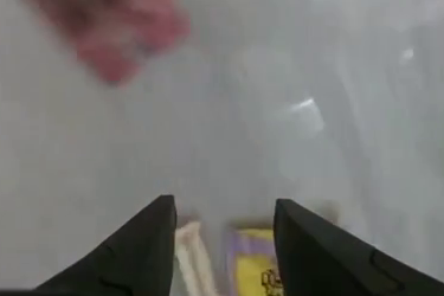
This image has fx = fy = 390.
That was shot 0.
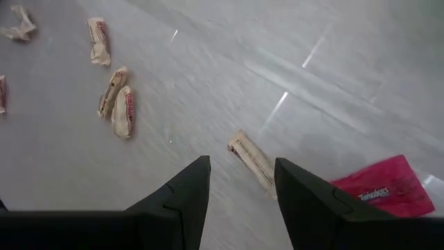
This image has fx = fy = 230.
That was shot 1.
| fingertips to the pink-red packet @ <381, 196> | right: 13.8 centimeters, down: 8.0 centimeters, forward: 7.7 centimeters |
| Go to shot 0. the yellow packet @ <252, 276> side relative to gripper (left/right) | right |
